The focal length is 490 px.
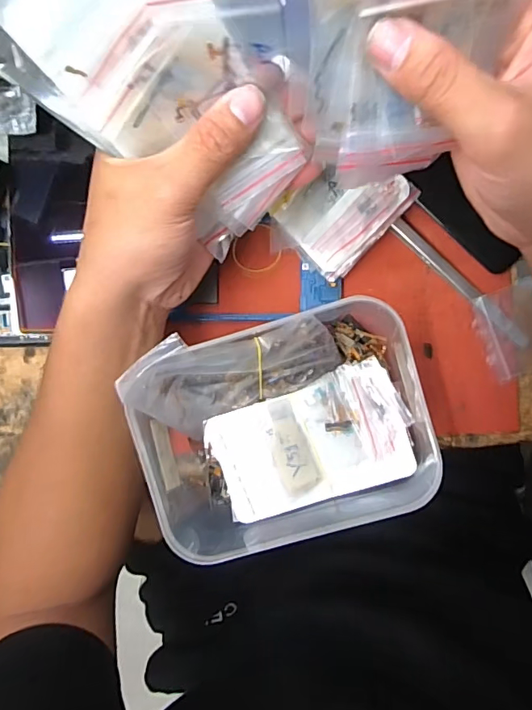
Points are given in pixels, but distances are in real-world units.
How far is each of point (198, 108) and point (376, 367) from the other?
7.17 inches

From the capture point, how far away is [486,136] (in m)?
0.186

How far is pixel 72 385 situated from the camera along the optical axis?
287mm

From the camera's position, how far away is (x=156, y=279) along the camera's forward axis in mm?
262

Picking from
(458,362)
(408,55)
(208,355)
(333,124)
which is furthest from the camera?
(458,362)

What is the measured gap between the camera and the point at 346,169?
0.771ft

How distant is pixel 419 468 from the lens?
12.09 inches

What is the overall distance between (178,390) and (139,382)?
33 mm

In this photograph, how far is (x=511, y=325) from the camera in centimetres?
32.7

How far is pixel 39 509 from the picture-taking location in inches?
12.11

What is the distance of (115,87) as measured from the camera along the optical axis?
22.1 centimetres

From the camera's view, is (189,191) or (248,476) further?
(248,476)

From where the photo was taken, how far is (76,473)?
0.305 metres

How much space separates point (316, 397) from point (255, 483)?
69 millimetres

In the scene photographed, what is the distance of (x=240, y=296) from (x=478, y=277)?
6.56 inches

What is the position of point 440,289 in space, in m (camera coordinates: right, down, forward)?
(0.122, -0.045, 0.336)

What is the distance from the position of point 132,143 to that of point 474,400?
0.872ft

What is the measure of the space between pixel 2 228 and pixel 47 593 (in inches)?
9.72

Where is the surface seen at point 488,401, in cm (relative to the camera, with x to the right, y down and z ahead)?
(15.6, 3.2, 33.5)

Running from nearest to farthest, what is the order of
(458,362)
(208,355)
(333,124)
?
(333,124) < (208,355) < (458,362)

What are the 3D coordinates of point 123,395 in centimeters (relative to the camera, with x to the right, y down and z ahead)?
(-8.2, 2.4, 28.7)

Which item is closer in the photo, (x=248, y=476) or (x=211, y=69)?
(x=211, y=69)

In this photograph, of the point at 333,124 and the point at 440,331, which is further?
the point at 440,331
